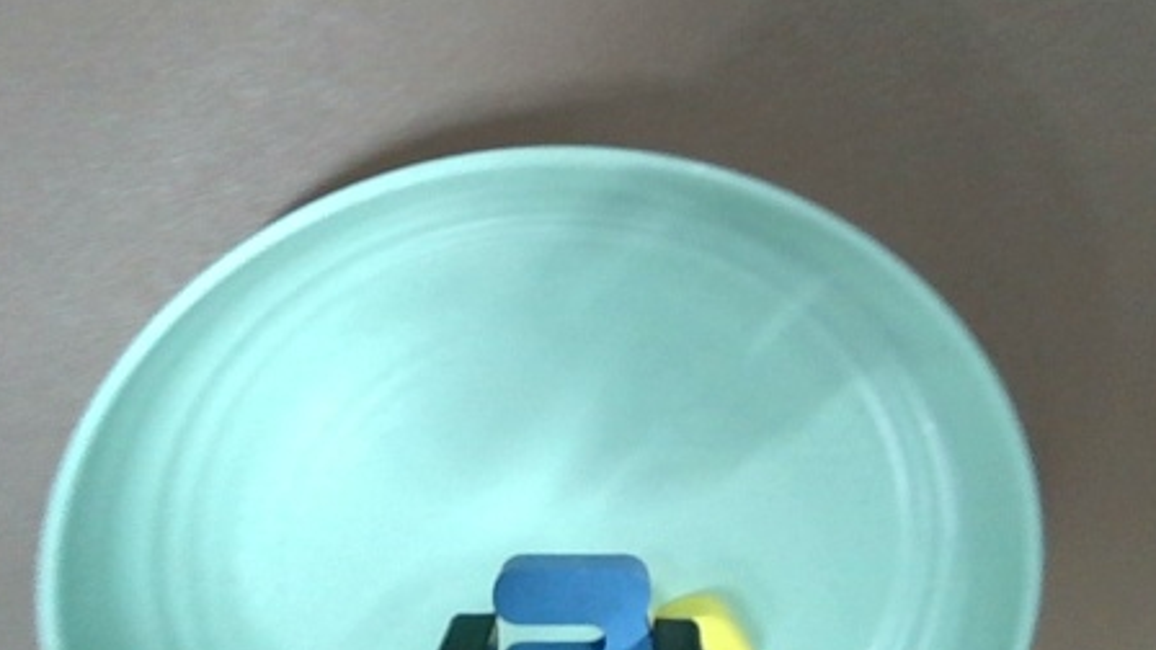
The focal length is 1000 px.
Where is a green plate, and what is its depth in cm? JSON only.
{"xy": [481, 359], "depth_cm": 20.4}
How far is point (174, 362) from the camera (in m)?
0.183
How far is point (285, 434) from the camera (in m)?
0.205
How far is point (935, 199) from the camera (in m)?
0.208
